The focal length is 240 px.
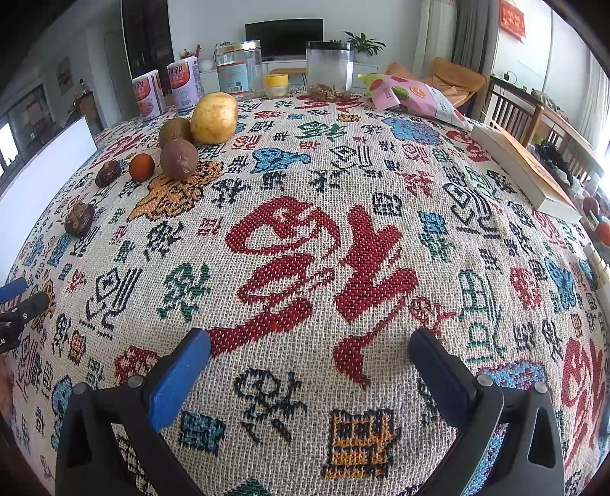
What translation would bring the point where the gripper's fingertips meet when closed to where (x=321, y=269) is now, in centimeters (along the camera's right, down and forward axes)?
(0.7, -3.3, 0.6)

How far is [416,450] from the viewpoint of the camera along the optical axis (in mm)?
74

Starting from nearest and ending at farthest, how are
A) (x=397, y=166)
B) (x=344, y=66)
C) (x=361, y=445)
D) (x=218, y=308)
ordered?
(x=361, y=445), (x=218, y=308), (x=397, y=166), (x=344, y=66)

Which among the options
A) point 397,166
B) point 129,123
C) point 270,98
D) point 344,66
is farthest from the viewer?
point 129,123

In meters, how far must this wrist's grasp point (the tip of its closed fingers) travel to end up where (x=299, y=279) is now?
0.028

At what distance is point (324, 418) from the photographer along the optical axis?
0.087 metres

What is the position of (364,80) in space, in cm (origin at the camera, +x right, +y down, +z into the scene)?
(10.4, -33.8, 33.1)

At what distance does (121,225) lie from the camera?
0.535 ft

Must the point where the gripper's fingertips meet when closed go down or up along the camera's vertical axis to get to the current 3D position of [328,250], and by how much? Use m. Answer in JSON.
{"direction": "up", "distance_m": 0.044}

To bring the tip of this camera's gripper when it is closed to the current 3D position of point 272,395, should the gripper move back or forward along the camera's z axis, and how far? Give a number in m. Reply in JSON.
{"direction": "back", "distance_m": 0.035}

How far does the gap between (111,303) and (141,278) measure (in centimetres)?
3.1

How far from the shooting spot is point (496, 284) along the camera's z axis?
0.124 meters

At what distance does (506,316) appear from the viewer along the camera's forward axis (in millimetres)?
110

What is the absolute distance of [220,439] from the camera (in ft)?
0.260

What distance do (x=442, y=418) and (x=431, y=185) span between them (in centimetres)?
16.9

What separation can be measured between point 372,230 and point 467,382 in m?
0.113

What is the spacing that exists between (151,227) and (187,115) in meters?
0.330

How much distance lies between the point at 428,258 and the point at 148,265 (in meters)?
0.189

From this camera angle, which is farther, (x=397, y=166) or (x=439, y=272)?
(x=397, y=166)

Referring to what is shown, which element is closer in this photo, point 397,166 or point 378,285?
point 378,285

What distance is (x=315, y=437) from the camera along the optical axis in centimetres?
8.2

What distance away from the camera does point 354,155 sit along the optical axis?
0.213m

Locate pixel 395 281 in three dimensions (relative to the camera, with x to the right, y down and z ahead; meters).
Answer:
(0.051, 0.011, 0.129)

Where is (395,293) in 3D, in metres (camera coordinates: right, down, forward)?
(0.048, 0.017, 0.124)

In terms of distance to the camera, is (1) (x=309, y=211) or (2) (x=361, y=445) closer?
(2) (x=361, y=445)

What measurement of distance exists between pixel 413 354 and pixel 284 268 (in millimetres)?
84

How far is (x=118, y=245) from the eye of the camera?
0.485 feet
